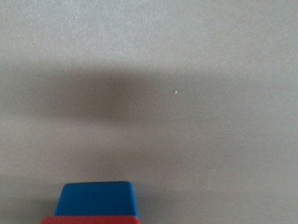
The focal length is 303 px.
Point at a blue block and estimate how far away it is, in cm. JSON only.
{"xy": [96, 200], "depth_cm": 19.3}
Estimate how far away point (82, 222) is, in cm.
15.1
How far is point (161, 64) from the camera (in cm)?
19.1
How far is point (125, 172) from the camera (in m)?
0.214
